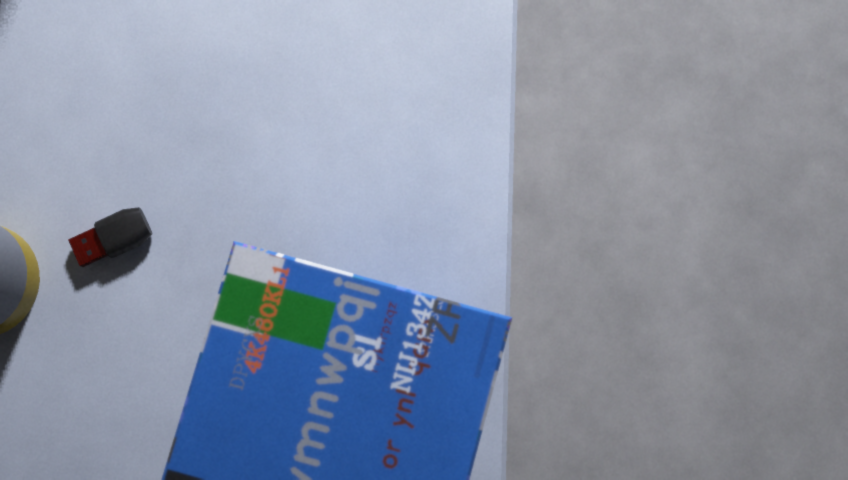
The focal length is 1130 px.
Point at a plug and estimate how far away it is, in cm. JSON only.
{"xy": [111, 236], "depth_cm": 44.9}
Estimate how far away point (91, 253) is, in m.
0.45
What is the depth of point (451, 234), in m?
0.46
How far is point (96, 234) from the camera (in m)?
0.45
